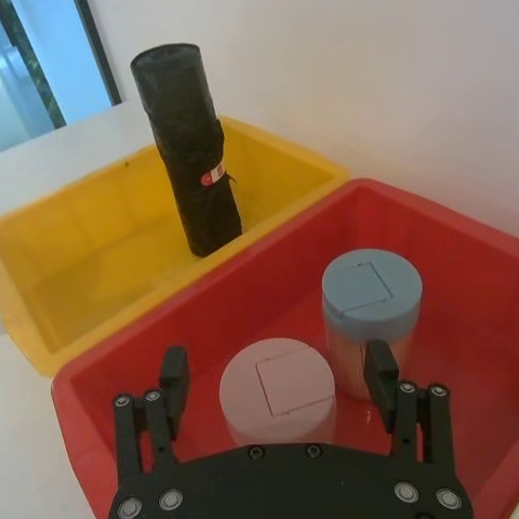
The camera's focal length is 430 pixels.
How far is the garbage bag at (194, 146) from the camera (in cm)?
31.3
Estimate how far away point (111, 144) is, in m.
0.56
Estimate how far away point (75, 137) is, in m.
0.60
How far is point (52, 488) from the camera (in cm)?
24.6
